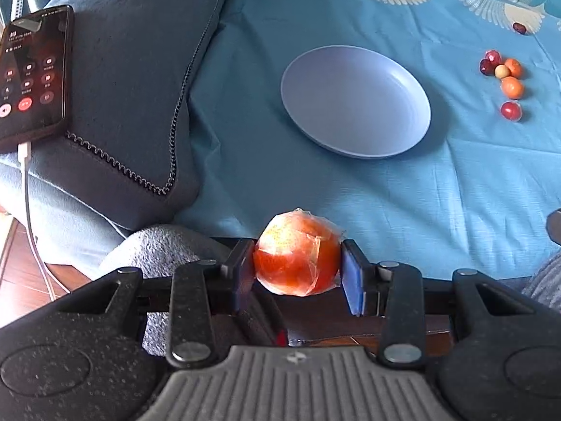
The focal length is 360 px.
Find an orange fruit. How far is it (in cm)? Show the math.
Pixel: (297, 257)
Opposite edges: (258, 240), (338, 270)
Apparent size = sqrt((338 - 258)^2 + (270 - 240)^2) = 85 px
True size ≈ 3.4 cm
Distance = focal length * true size / apparent size = 360 * 3.4 / 85 = 14.4 cm
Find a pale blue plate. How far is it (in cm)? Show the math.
Pixel: (351, 98)
Opposite edges: (281, 80), (429, 123)
Apparent size = sqrt((429 - 281)^2 + (123 - 80)^2) = 154 px
True size ≈ 20.2 cm
Distance = focal length * true size / apparent size = 360 * 20.2 / 154 = 47.2 cm
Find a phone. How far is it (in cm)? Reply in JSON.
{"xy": [32, 72], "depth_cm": 23.2}
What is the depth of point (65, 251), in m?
0.324
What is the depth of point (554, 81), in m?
0.575
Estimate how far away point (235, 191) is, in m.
0.376
